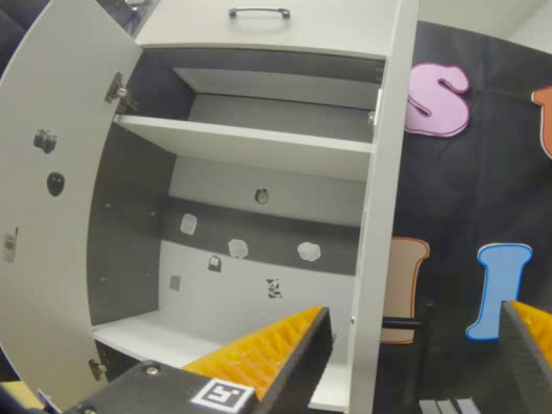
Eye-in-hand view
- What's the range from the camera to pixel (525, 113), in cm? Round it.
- 66 centimetres
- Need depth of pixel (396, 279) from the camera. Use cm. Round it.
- 73 centimetres
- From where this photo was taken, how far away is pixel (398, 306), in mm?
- 733 millimetres
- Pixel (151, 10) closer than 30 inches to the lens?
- yep
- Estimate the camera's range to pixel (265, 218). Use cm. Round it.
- 77 centimetres
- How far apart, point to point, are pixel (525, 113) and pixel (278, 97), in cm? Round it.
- 65 centimetres
